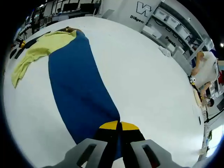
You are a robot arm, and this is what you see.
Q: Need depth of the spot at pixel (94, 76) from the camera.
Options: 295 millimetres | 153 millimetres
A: 153 millimetres
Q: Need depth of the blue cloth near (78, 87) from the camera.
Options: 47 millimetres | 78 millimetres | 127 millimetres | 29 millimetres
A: 127 millimetres
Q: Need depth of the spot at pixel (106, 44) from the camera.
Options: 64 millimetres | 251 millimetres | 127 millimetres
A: 251 millimetres
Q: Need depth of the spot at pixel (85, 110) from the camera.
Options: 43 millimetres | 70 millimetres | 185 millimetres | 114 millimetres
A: 114 millimetres
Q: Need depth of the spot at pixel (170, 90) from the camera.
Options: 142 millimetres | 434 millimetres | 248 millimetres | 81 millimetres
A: 248 millimetres
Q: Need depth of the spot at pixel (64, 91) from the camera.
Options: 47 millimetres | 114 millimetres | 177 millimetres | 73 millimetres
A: 114 millimetres
